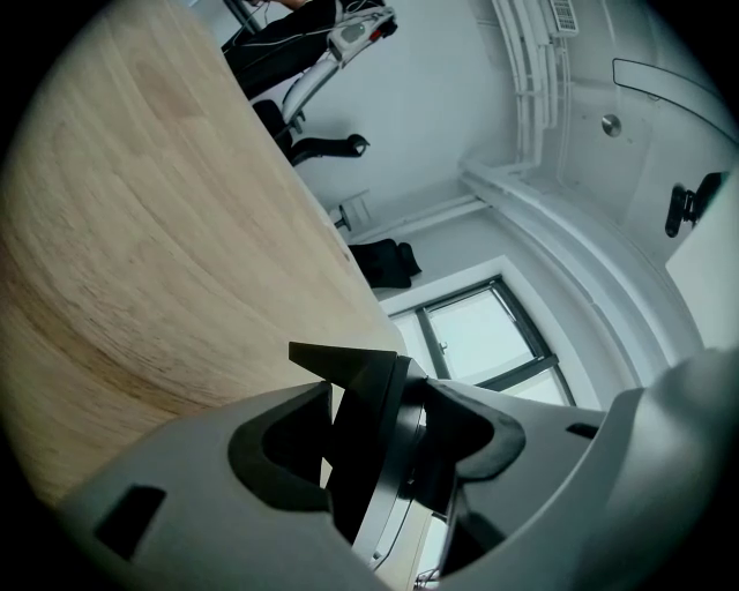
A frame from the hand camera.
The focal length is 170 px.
pixel x=336, y=311 distance from viewpoint	0.9ft
pixel x=418, y=225 distance from viewpoint	5.5ft
pixel x=441, y=146 distance from viewpoint	4.7ft
pixel x=454, y=147 distance from viewpoint	4.7ft
pixel x=512, y=204 distance from viewpoint	3.9ft
pixel x=422, y=292 distance from viewpoint	5.0ft
pixel x=476, y=326 depth value	4.6ft
